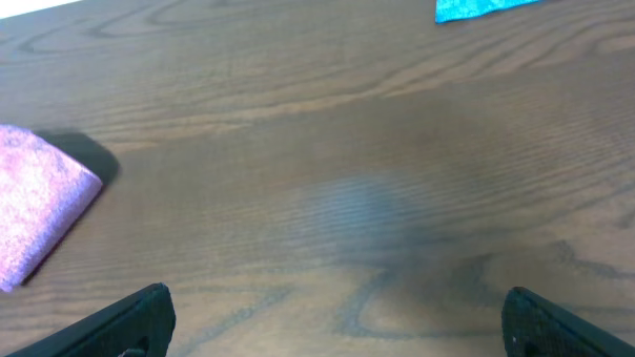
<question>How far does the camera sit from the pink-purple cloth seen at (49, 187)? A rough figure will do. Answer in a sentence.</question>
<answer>From where the picture was taken, the pink-purple cloth is about 311 mm away.</answer>
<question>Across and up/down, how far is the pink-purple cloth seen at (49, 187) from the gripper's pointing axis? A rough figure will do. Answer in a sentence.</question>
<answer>The alignment correction needed for the pink-purple cloth seen at (49, 187) in the tool frame is 263 mm left and 58 mm down.</answer>
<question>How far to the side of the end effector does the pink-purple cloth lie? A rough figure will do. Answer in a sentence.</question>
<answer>Compared with the fingertips, the pink-purple cloth sits off to the side by 263 mm left.</answer>
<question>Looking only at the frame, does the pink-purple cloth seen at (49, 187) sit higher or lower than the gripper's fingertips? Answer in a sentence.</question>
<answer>The pink-purple cloth seen at (49, 187) is higher in the frame.</answer>
